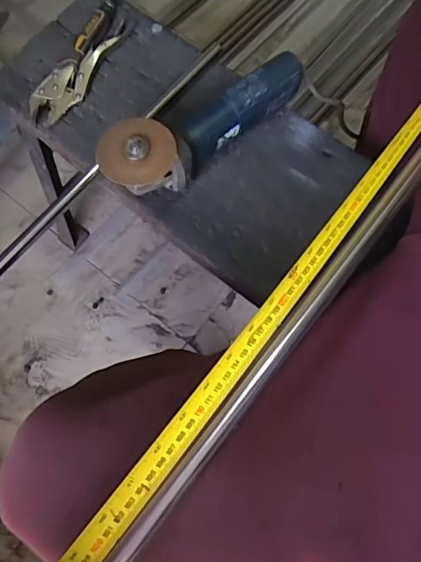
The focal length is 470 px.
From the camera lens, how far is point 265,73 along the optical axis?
59.0 centimetres

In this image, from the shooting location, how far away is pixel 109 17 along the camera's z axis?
26.25 inches

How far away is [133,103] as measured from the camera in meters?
0.65

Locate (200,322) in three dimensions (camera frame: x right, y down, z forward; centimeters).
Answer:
(-2.1, 8.5, 97.2)

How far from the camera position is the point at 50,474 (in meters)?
0.31

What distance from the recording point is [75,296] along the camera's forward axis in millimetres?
970

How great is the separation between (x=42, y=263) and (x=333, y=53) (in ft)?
2.75

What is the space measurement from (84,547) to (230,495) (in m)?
0.10

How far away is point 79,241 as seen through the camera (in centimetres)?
100.2

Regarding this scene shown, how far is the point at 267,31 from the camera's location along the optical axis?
3.835 ft

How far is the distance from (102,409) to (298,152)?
0.45 m

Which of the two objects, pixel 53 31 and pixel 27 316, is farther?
pixel 27 316

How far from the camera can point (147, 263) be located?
1.00 m

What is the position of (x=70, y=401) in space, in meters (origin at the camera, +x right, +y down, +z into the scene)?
(-0.103, 0.089, 0.346)

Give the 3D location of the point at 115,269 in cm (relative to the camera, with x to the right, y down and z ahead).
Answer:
(-20.2, -2.4, 99.5)

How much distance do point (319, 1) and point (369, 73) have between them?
0.26m

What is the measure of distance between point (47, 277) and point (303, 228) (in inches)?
24.12

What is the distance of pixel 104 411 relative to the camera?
0.32m

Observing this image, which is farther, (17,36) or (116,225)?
(17,36)

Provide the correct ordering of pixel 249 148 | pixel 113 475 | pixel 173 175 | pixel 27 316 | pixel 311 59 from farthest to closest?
pixel 311 59 > pixel 27 316 > pixel 249 148 > pixel 173 175 > pixel 113 475

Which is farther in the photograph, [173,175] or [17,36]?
[17,36]

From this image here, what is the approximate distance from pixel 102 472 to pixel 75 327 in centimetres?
67.8

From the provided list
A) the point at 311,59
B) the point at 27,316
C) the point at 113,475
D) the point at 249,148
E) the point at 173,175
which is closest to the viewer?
the point at 113,475
